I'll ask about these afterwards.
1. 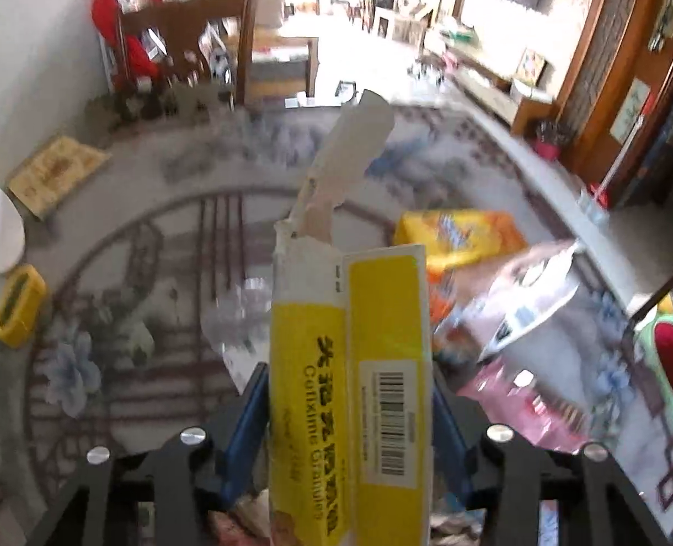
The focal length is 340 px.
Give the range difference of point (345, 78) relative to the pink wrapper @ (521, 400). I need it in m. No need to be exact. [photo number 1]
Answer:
That's about 2.04m.
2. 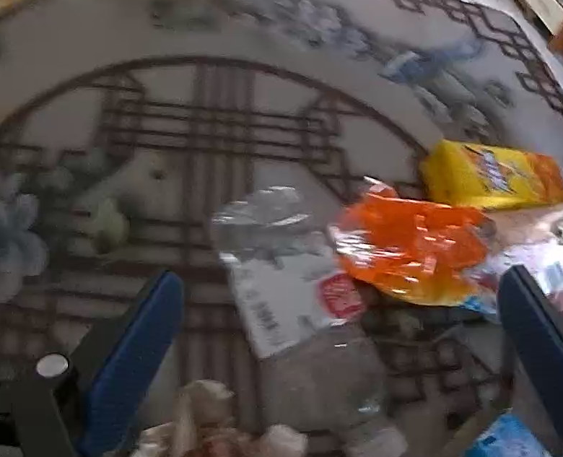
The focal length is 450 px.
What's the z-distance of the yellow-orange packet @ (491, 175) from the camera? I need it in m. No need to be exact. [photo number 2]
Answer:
Its depth is about 0.33m.
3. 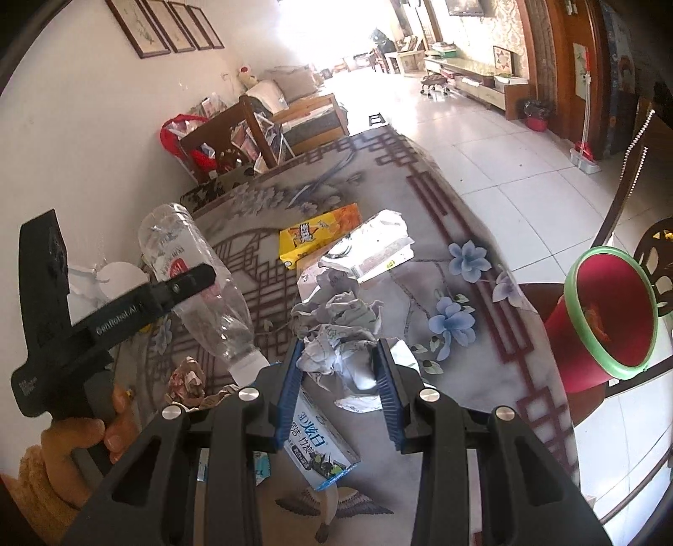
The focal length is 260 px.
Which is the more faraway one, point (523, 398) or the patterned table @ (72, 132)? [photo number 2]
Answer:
I'd go with the patterned table @ (72, 132).
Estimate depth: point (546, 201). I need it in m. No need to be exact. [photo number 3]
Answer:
1.11m from the camera.
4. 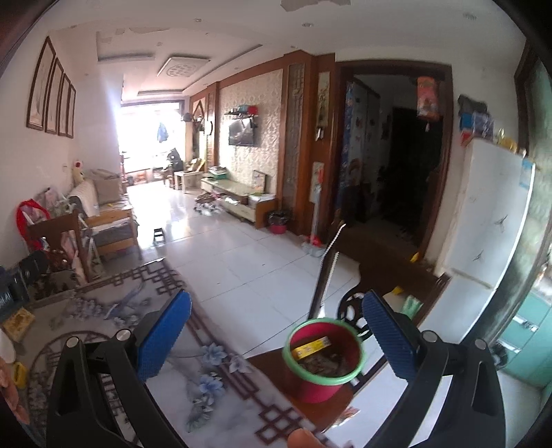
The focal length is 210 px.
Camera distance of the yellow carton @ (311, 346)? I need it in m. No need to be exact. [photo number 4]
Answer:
About 0.61m.
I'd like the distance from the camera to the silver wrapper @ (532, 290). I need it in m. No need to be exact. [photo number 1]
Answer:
0.28m.
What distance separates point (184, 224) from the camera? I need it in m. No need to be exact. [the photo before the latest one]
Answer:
0.19m or so.
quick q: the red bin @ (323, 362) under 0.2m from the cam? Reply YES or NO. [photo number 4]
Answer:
NO
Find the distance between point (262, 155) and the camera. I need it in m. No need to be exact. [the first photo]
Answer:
I'd estimate 0.43m.
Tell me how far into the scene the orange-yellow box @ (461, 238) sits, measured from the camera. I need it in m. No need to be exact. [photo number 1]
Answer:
It's roughly 0.30m from the lens.
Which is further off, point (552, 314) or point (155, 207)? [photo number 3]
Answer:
Point (155, 207), by depth.
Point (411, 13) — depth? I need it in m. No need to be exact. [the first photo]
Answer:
3.51m or so.
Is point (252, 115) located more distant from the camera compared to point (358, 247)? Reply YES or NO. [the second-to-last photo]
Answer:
YES
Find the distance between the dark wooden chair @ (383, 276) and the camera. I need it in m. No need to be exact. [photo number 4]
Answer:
About 0.56m from the camera.
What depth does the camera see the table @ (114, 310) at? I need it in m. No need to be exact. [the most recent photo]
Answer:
Depth: 0.48m.
